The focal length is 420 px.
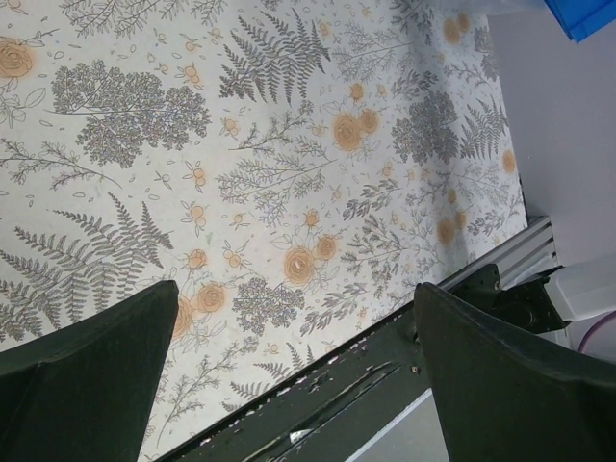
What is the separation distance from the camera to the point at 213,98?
40.0 cm

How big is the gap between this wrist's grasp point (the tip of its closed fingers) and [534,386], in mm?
88

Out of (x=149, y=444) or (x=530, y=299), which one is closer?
(x=149, y=444)

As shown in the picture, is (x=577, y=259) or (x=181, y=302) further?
(x=577, y=259)

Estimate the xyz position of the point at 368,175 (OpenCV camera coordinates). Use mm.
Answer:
(75, -69, 517)

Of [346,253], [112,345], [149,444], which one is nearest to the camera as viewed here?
[112,345]

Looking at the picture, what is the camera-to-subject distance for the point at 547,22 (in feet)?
2.199

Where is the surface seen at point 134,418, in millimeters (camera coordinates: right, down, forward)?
(-48, 51, 111)

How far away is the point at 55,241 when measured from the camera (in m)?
0.319

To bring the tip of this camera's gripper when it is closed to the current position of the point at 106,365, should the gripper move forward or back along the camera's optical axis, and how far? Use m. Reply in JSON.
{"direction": "back", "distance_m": 0.054}

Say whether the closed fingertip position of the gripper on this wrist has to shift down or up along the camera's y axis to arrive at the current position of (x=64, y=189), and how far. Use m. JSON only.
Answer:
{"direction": "up", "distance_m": 0.053}

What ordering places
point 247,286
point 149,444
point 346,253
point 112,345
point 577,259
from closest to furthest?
point 112,345 < point 149,444 < point 247,286 < point 346,253 < point 577,259

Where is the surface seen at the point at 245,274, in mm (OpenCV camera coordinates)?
(-62, 44, 414)

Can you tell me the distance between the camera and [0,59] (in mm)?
302

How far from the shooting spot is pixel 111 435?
0.097 meters

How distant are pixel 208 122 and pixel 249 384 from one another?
0.261 metres

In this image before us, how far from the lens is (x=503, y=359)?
84 mm

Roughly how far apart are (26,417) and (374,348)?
1.564 feet

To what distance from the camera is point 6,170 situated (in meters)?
0.302

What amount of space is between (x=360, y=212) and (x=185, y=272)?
0.228m

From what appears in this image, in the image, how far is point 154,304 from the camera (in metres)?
0.125

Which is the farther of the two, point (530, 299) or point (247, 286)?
point (530, 299)

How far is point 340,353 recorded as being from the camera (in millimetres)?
482

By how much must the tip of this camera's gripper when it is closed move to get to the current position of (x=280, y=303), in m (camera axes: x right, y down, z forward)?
(-0.025, 0.057, 0.288)

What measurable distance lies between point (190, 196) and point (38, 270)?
13.6 centimetres

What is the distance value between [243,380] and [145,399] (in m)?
0.305

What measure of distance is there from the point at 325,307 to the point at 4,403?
41.9cm
